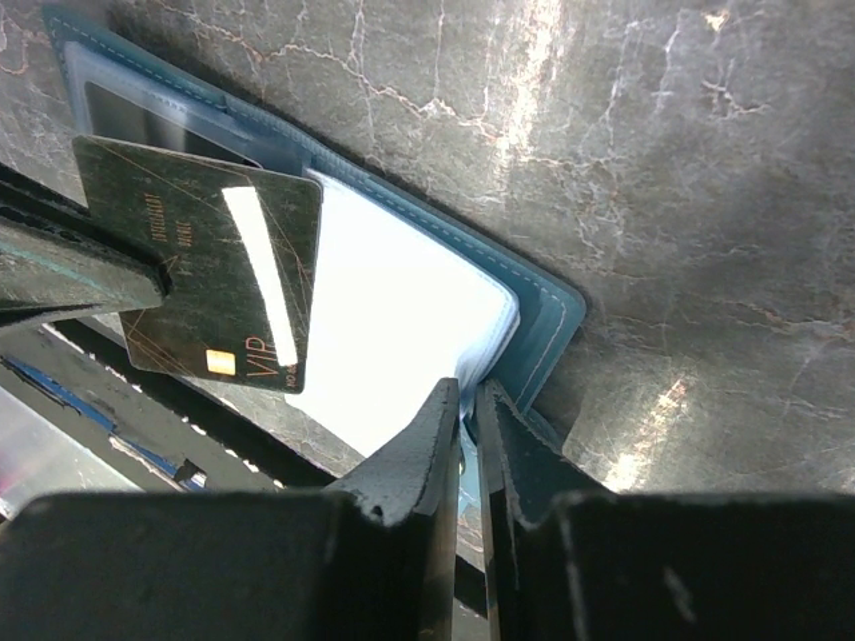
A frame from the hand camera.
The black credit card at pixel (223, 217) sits 3 inches from the gripper's fingertips.
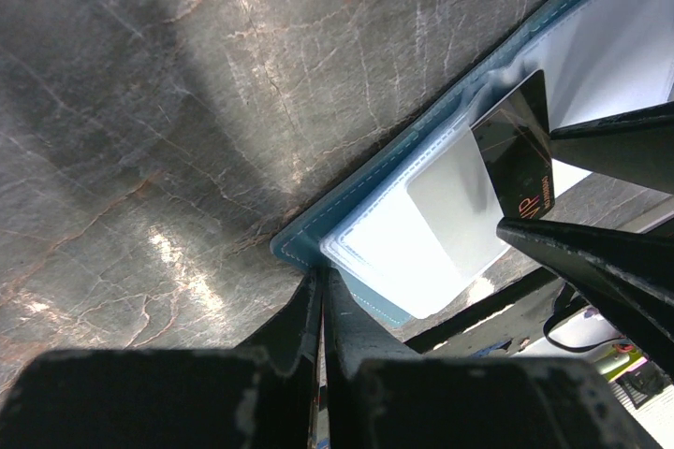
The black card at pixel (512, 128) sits 3 inches from the gripper's fingertips.
